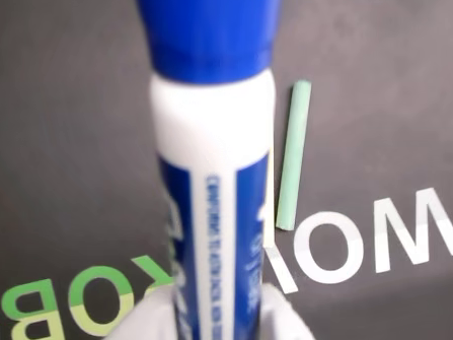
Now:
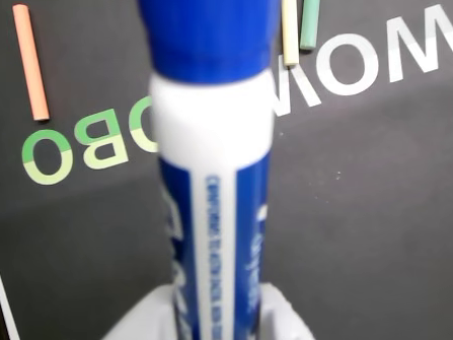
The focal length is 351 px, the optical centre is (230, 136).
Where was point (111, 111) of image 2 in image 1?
[47, 281]
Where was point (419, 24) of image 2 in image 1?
[409, 209]
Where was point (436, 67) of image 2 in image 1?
[426, 259]
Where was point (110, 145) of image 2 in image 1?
[45, 323]
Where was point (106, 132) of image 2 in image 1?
[40, 306]
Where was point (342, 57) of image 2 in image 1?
[322, 238]
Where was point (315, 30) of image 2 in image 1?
[294, 210]
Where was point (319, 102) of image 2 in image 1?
[296, 288]
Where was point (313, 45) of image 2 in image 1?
[291, 226]
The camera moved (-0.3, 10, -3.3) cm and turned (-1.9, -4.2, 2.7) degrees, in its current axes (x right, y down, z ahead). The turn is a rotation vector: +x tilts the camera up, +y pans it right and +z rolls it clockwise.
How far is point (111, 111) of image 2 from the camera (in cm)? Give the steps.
In image 1: (47, 281)
Lens distortion: small
Without the rotation = (47, 281) rotated by (1.9, 4.2, -2.7) degrees = (87, 270)
Shift in y = 270 - 111 = 159 px
Pixels from centre = 270 - 136 = 134 px
Depth = (focal length × move down - pixels from centre × move ahead) / shift = (351 × 10 - 134 × (-3.3)) / 159 = (3510 - (-442.2)) / 159 = 3952.2 / 159 = 24.9 cm
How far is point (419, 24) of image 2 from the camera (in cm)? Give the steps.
In image 1: (409, 209)
Lens distortion: small
Without the rotation = (409, 209) rotated by (1.9, 4.2, -2.7) degrees = (445, 190)
Shift in y = 190 - 24 = 166 px
Pixels from centre = 190 - 136 = 54 px
Depth = (focal length × move down - pixels from centre × move ahead) / shift = (351 × 10 - 54 × (-3.3)) / 166 = (3510 - (-178.2)) / 166 = 3688.2 / 166 = 22.2 cm
